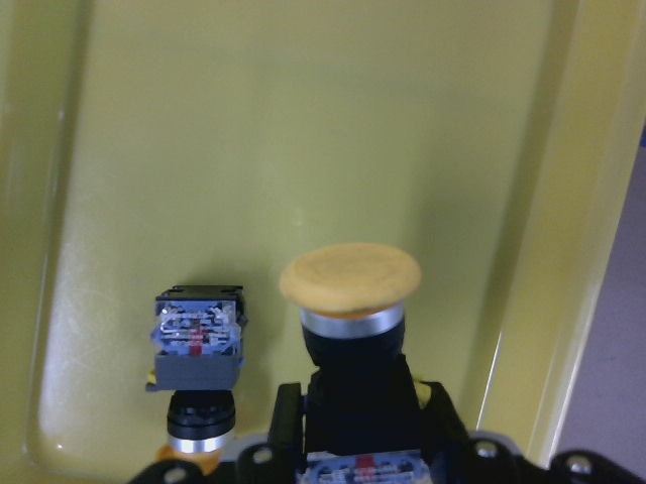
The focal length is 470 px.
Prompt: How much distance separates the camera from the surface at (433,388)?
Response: About 150 millimeters.

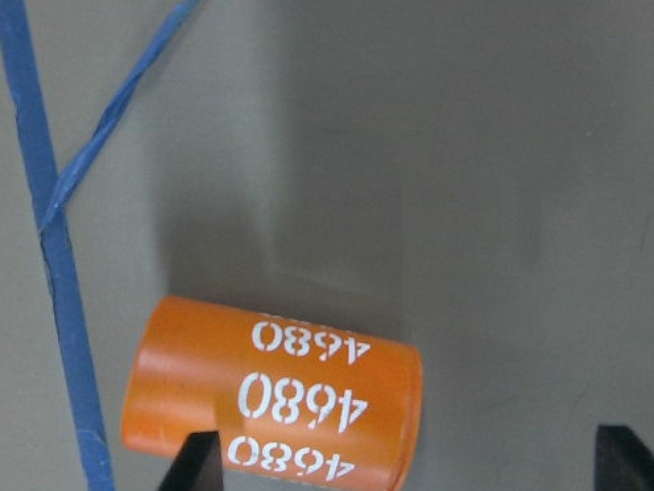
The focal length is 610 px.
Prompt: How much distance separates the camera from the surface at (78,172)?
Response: About 198 millimeters.

